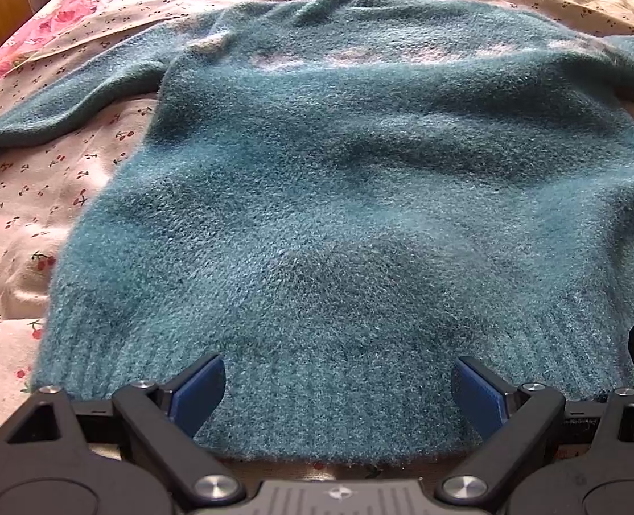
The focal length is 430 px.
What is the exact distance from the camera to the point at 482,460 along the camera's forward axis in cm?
6.6

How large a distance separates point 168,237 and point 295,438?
0.14 meters

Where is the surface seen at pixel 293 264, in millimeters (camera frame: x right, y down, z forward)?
(-12, 3, 216)

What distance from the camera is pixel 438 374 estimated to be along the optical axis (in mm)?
168

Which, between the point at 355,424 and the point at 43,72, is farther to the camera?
the point at 43,72

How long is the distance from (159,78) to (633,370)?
0.42 m

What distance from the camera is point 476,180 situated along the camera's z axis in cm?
26.2

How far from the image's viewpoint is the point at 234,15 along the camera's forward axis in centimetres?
41.9

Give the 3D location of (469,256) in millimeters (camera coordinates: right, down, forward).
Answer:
(76, -1, 204)

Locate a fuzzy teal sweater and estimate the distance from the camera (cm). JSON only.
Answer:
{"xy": [336, 164], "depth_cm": 27.7}

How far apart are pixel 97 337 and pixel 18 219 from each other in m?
0.22

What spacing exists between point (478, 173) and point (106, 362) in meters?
0.24

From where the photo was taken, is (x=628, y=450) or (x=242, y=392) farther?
(x=242, y=392)

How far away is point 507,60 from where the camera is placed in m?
0.31

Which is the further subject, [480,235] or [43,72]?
[43,72]

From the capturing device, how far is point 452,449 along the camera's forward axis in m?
0.15

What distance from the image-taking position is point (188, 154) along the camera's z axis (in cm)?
28.5

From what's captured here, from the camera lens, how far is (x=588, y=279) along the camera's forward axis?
16.2cm
